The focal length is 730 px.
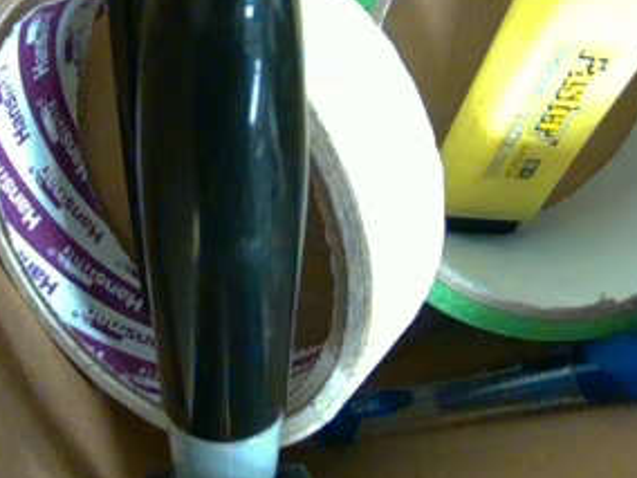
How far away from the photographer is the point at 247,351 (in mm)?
62

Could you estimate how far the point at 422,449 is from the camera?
143 mm

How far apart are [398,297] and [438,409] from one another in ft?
0.197

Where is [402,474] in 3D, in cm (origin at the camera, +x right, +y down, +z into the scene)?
(1.6, 4.5, 14.0)

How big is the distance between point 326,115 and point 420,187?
2.1 centimetres

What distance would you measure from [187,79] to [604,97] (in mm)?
105

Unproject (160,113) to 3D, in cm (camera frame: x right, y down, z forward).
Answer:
(-1.1, -0.9, 5.1)

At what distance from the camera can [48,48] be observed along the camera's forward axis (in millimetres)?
121

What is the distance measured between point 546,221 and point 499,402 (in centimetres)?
4.4

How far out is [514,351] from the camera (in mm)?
155

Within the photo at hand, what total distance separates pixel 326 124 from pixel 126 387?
0.086m

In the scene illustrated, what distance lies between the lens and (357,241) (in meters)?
0.086

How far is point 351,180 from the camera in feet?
0.271

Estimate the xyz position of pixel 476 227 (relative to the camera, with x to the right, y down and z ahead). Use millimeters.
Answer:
(33, -2, 157)

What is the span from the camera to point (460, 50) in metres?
0.164

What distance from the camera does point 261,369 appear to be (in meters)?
0.064

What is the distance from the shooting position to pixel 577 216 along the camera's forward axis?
0.547ft

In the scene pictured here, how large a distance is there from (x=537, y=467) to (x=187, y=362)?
8.7cm
